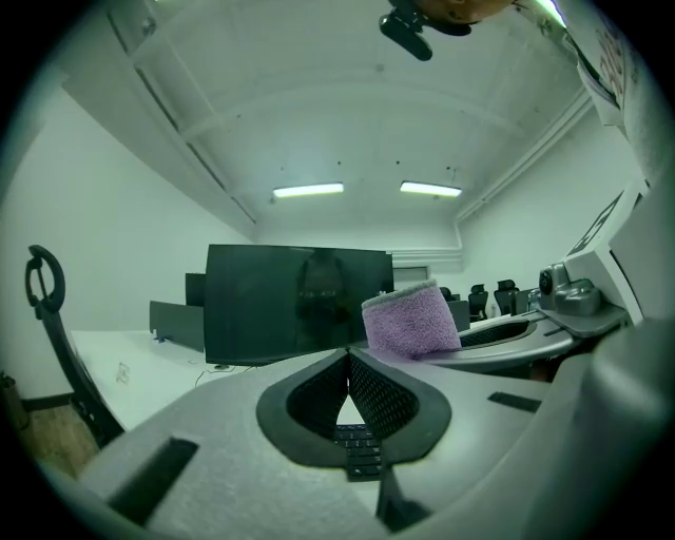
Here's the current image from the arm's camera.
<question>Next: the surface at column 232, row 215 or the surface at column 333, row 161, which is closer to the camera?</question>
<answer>surface at column 333, row 161</answer>
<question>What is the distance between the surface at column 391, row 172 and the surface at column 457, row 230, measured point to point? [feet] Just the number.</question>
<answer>7.0</answer>
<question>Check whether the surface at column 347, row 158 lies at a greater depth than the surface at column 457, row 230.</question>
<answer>nope</answer>
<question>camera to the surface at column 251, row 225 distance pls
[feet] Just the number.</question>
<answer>12.0</answer>
